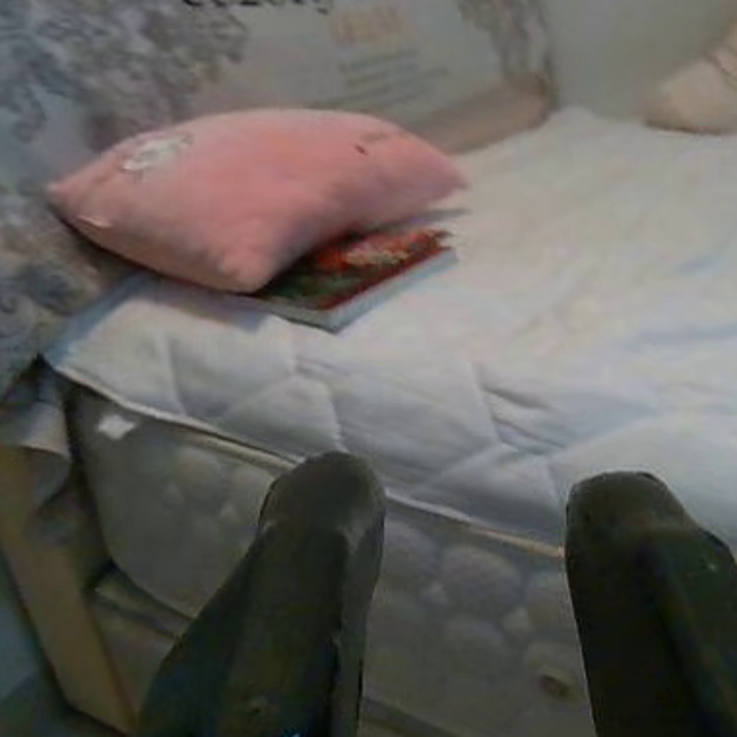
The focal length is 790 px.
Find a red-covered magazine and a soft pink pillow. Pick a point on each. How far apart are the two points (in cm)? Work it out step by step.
Red-covered magazine: pixel (359, 272), depth ≈ 70.2 cm
Soft pink pillow: pixel (247, 192), depth ≈ 68.0 cm
Difference in the image plane ≈ 11.5 cm
Depth difference = 70.2 - 68.0 = 2.2 cm
Total distance = sqrt(difference in the image plane^2 + depth difference^2) = sqrt(11.5^2 + 2.2^2) = 11.7 cm
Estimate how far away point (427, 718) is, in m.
0.651
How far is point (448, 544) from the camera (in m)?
0.564
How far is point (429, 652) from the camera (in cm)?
61.6
